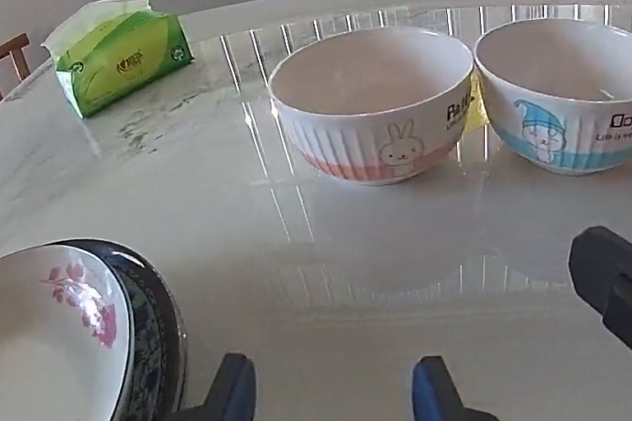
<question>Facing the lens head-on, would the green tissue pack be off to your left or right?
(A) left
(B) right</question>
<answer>B</answer>
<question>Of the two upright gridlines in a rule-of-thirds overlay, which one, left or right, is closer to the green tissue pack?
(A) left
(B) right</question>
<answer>A</answer>
